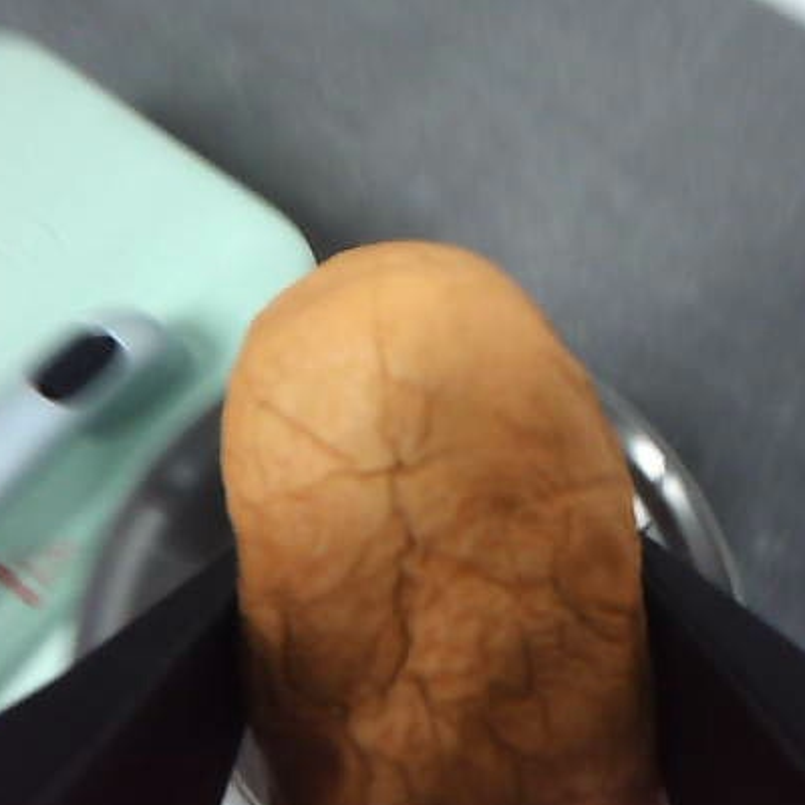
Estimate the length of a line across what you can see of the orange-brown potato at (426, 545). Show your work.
True size ≈ 4.3 cm
Opposite edges: (240, 560), (632, 529)
Size in the image = √((632 − 240)² + (560 − 529)²) = 393 px
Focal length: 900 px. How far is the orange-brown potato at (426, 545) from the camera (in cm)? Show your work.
Depth = focal length × true size / size in the image = 900 × 4.3 / 393 = 9.8 cm
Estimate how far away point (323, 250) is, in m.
0.406
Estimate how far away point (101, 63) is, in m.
0.432
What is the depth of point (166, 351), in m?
0.259
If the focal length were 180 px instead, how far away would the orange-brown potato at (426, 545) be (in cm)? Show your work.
Depth = focal length × true size / size in the image = 180 × 4.3 / 393 = 2.0 cm
